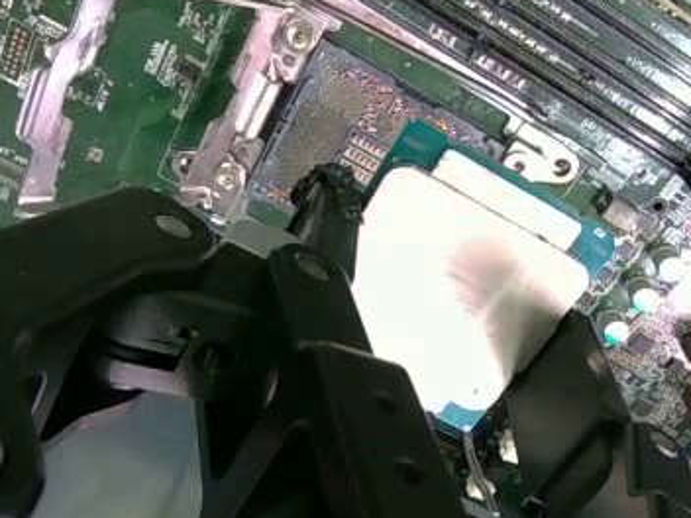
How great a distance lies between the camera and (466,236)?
0.14 meters

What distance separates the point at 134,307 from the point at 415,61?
0.451 feet

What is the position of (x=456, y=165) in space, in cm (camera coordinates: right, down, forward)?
(1.9, -1.6, 13.7)

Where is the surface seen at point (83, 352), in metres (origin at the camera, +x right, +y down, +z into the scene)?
(-0.033, 0.012, 0.100)

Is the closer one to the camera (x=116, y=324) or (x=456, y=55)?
(x=116, y=324)

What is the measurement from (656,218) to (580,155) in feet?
0.10

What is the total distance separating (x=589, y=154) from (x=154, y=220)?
0.15 meters

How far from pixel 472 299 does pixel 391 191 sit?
2.6cm

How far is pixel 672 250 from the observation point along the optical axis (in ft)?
0.75

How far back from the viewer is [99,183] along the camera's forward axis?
243 mm

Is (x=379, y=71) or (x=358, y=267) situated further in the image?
(x=379, y=71)

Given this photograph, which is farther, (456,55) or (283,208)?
(283,208)

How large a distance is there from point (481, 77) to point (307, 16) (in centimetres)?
4.9

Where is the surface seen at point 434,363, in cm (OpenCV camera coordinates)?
(1.8, 2.1, 15.1)

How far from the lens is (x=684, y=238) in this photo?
23.2 cm

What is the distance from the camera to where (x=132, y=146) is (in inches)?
9.33

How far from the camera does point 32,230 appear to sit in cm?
9.3

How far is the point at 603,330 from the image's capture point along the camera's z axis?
0.24 m

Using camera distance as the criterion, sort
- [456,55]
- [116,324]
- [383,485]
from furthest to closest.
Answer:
[456,55], [116,324], [383,485]

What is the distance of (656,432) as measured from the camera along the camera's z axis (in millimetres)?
118

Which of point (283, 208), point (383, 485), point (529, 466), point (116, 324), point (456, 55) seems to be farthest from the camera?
point (283, 208)

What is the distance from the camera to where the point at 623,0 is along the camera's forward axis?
0.664 ft

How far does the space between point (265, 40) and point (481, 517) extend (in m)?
0.15
